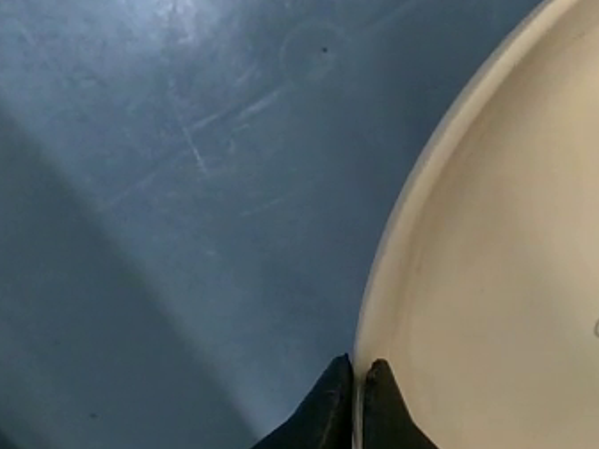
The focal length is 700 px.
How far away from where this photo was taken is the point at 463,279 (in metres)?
0.154

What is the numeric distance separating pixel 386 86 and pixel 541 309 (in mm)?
98

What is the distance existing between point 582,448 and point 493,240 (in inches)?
2.89

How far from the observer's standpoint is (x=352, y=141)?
0.235m

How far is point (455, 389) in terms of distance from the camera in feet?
0.530

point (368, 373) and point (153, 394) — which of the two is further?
point (153, 394)

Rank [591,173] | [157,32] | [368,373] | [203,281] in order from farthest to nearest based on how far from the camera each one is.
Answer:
[203,281], [157,32], [591,173], [368,373]

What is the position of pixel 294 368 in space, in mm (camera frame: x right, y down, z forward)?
(-2, 53, 255)

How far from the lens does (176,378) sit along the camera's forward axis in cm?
25.4

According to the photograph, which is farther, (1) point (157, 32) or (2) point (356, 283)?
(2) point (356, 283)

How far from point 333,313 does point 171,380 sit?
0.206ft

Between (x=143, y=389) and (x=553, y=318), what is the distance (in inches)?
6.00

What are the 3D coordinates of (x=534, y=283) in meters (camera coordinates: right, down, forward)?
(0.056, 0.014, 0.161)

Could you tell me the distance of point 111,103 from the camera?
23.0cm

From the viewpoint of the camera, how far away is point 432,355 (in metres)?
0.157

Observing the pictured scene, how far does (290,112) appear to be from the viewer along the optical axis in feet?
0.761

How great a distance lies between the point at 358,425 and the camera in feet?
0.370

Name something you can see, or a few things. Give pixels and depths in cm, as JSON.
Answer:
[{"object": "bin floor", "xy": [73, 128], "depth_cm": 23.1}]
